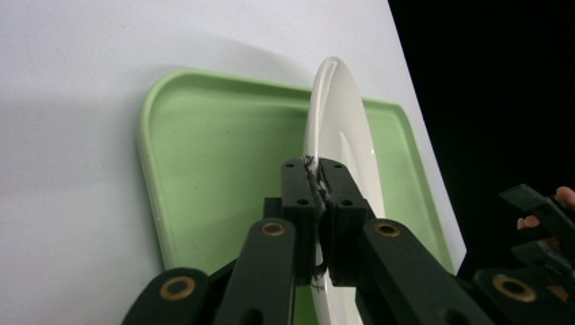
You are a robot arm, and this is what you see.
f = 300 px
Q1. How big is the depth gap between point x=236, y=240 and point x=125, y=77? Tell me briefly.
A1. Point x=236, y=240 is farther by 29 mm.

Q2. Of the two, the plate at x=343, y=127 and the tray at x=217, y=156, which one is farther back? Tell me briefly.
A2. The plate is the more distant one.

Q3. Work out how far point x=285, y=72 is from the camera's viewpoint. Tell me briefly.
A3. 230 mm from the camera.

Q4. Point x=182, y=187 — depth? Tell me briefly.
A4. I'd estimate 140 mm.

Q5. camera to point x=107, y=115 distance pls
Tell me briefly.
A5. 121 mm from the camera.

Q6. What's the range from the camera to point x=208, y=77? Tell me briefly.
A6. 151 mm.

Q7. how far away is point x=339, y=233 from the camera in this shot
Tell me briefly.
A7. Approximately 82 mm.

